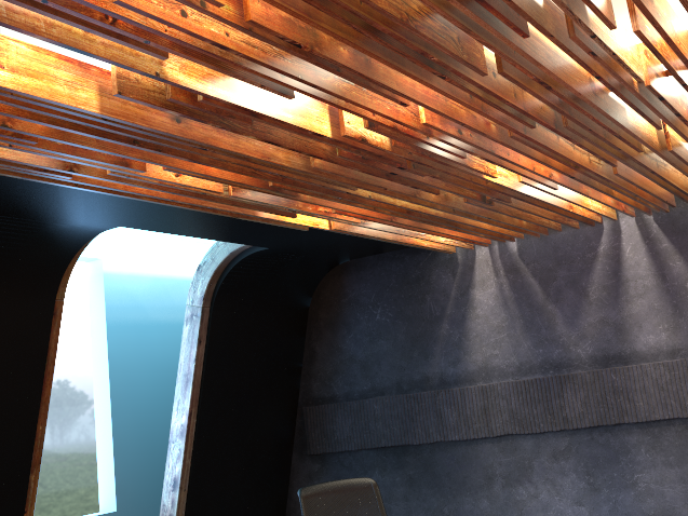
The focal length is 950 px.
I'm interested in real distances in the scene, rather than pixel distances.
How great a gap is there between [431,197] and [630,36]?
2.30 metres

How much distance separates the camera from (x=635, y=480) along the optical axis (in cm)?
782

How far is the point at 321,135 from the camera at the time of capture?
14.4 ft

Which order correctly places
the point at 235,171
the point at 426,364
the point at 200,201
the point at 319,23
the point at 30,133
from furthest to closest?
the point at 426,364, the point at 200,201, the point at 235,171, the point at 30,133, the point at 319,23

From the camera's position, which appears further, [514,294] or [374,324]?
[374,324]

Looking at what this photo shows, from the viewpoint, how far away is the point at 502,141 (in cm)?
491

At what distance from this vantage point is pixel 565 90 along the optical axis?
4311mm

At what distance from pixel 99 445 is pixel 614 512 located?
175 inches

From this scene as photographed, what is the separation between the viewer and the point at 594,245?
810 cm

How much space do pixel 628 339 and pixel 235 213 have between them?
374cm

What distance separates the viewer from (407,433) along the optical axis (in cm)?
884

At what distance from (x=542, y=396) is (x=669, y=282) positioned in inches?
56.6

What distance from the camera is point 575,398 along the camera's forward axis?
8.08 m

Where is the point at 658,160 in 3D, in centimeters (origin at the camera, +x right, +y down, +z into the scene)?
(209, -65, 630)

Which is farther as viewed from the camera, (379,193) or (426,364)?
(426,364)

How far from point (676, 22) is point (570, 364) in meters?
4.66

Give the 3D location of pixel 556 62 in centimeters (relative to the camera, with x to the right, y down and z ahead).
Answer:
(91, -84, 400)

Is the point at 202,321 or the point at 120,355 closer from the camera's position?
the point at 202,321

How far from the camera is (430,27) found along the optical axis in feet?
11.1

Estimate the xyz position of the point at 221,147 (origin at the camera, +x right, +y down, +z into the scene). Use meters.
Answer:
(-0.57, -0.52, 4.41)

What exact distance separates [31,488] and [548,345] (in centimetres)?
428

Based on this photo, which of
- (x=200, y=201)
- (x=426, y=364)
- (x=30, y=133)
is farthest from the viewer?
(x=426, y=364)

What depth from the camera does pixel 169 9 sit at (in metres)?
2.97
